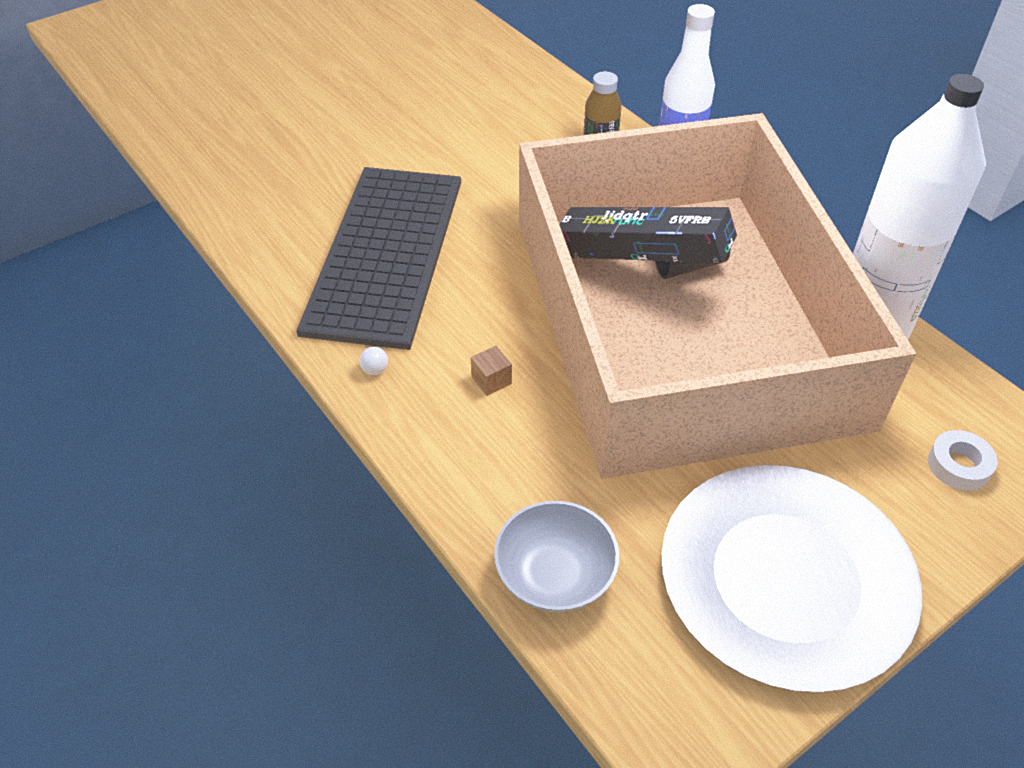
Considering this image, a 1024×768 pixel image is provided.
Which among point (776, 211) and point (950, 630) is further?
point (950, 630)

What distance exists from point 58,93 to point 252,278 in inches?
44.78

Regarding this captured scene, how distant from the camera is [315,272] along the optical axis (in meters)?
1.175

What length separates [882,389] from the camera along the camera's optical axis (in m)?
0.961

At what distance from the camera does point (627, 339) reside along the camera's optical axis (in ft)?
3.607

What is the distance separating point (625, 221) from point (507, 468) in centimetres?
31.6

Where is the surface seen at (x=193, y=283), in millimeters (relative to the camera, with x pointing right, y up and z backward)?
(-690, 218, -2121)

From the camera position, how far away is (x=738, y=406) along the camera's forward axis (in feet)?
3.062

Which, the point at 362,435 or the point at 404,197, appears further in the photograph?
the point at 404,197

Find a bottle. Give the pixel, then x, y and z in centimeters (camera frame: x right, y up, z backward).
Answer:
[922, 200], at (39.2, 17.5, -93.5)

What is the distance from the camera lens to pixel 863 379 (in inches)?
37.07

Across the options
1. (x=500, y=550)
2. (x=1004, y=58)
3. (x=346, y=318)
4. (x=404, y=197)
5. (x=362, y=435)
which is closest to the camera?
(x=500, y=550)

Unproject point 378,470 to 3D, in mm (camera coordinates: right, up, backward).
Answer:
(-135, -87, -988)

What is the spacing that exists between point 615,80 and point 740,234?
0.248 m

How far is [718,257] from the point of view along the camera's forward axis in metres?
1.040

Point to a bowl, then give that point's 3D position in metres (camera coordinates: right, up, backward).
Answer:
(556,556), at (0.042, -0.162, -0.917)

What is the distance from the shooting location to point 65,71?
1458 millimetres

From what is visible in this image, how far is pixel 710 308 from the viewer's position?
1131 mm

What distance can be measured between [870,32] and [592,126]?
75.11 inches
